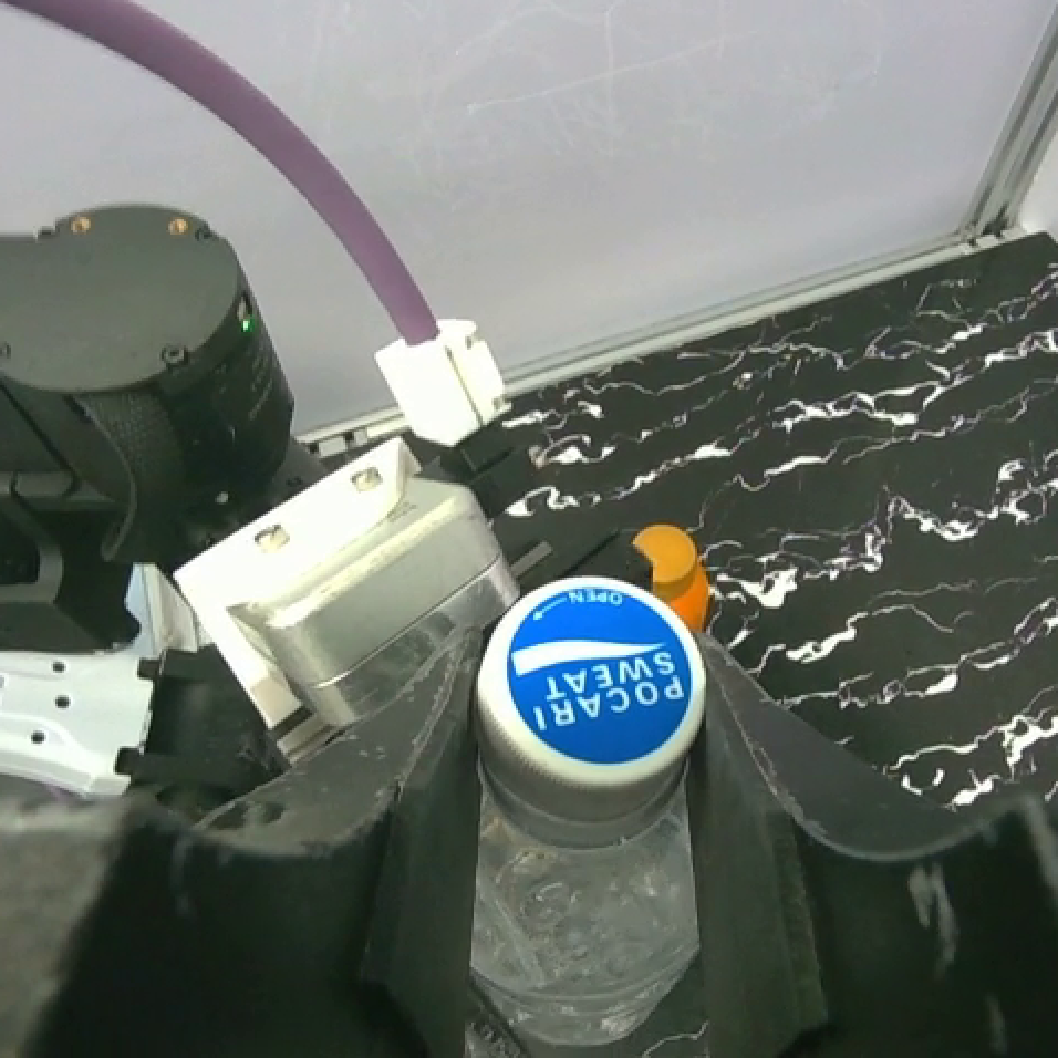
| the cap at column 594, row 671 width estimate | 3 cm. |
| spatial distance the short orange plastic bottle at column 676, row 572 to the cap at column 594, row 671 | 39 cm. |
